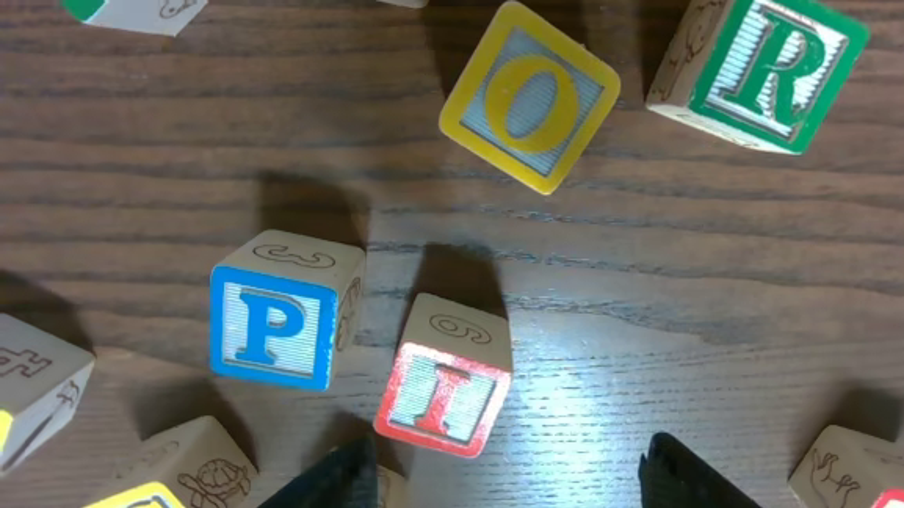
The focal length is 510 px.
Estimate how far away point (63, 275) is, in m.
0.15
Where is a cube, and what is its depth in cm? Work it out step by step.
Position in the image: (535, 94)
Endpoints: (487, 160), (569, 38)
Apparent size = √((569 - 487)² + (160 - 38)²) = 147 px
Actual size ≈ 3.0 cm
Distance = focal length × actual size / apparent size = 510 × 3.0 / 147 = 10.4 cm
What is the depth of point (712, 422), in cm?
17.6
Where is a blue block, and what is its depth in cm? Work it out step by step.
Position in the image: (273, 320)
Endpoints: (210, 319), (334, 337)
Apparent size = √((334 - 210)² + (337 - 319)²) = 125 px
Actual size ≈ 3.0 cm
Distance = focal length × actual size / apparent size = 510 × 3.0 / 125 = 12.2 cm
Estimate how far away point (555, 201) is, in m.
0.14
